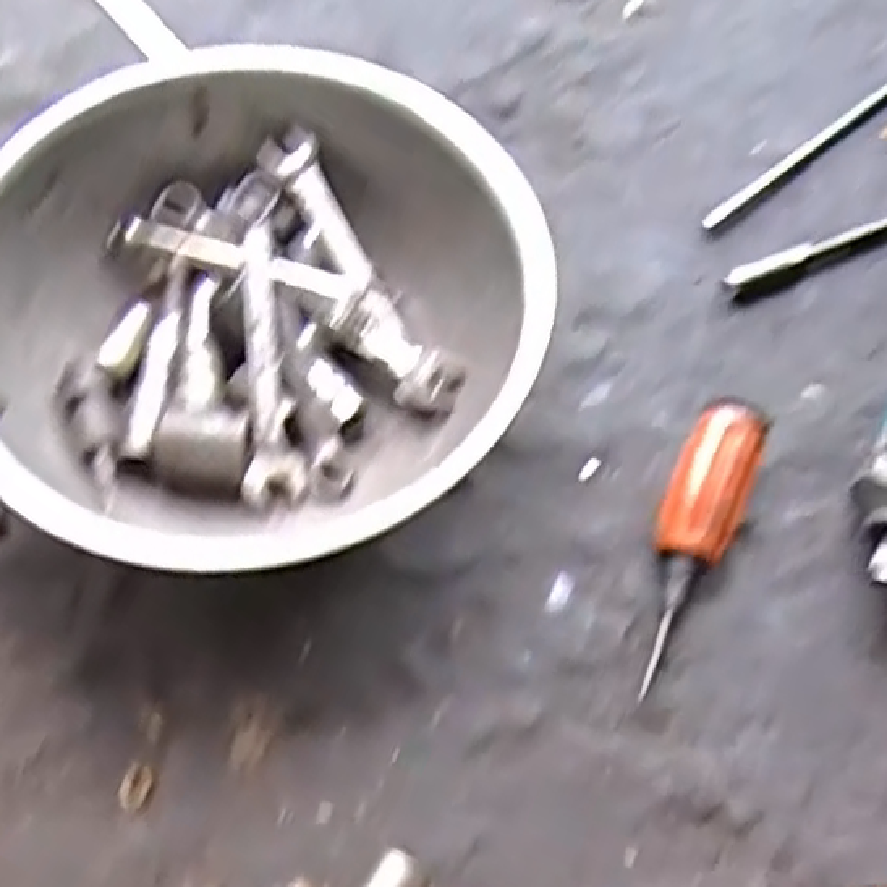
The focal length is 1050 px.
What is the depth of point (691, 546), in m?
0.472
